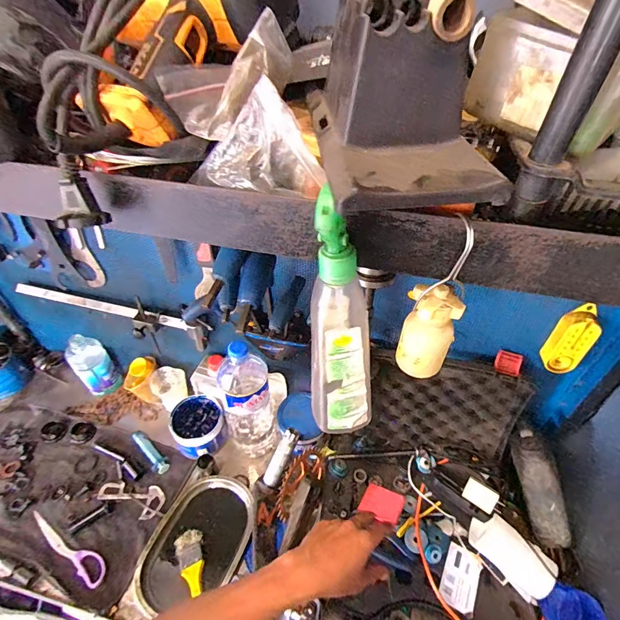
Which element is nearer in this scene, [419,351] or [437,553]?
[419,351]

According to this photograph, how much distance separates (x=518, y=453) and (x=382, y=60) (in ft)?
1.903

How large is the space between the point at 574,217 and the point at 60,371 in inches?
42.29

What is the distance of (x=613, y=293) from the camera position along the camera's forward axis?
9.20 inches

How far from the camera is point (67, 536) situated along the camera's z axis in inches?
25.29

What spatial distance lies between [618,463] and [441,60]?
0.620m

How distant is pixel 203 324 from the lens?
2.277ft

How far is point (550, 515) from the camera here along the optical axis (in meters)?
0.561

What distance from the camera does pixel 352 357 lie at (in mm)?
293

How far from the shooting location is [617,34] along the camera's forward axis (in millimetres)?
166

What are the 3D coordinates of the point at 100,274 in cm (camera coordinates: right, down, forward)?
(-39.4, -6.6, 69.4)

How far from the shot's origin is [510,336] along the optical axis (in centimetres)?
57.9

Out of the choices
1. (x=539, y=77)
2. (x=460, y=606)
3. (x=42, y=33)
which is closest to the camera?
(x=539, y=77)

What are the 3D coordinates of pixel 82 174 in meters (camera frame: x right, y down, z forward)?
(-0.168, -0.101, 0.272)

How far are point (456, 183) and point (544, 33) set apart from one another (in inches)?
3.87

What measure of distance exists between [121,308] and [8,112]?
0.464m

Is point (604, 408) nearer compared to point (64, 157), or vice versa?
point (64, 157)

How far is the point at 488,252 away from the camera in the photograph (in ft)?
0.790

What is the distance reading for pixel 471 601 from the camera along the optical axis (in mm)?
536

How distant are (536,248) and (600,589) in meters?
0.593

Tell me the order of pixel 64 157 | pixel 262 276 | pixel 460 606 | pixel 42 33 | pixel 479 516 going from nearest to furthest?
pixel 64 157, pixel 42 33, pixel 262 276, pixel 460 606, pixel 479 516

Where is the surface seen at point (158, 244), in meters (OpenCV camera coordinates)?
(-0.246, -0.107, 0.597)

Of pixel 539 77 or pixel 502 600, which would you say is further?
pixel 502 600
